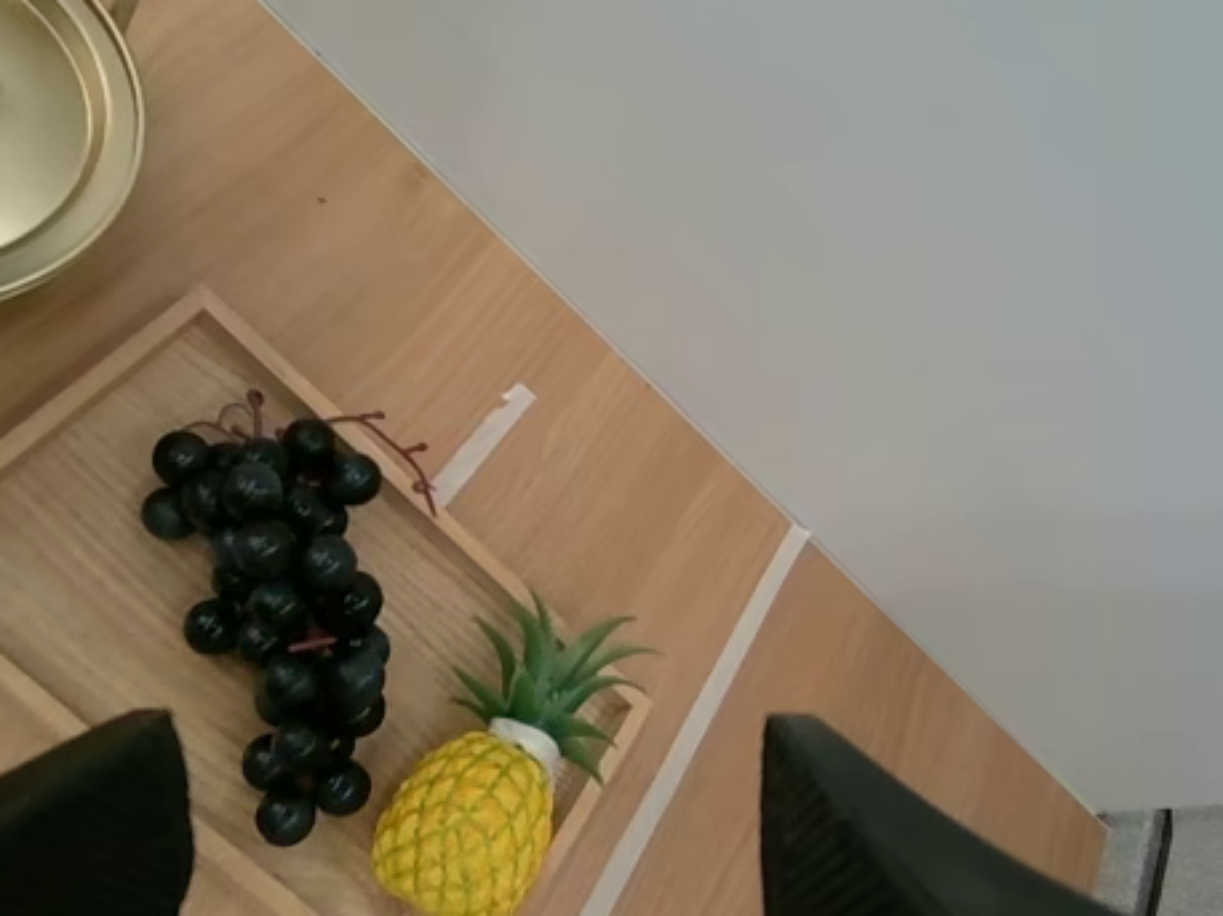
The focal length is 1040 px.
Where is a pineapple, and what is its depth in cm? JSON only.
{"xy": [463, 834], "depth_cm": 35.5}
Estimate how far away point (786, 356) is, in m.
0.49
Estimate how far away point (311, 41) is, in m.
0.50
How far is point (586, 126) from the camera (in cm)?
45.5
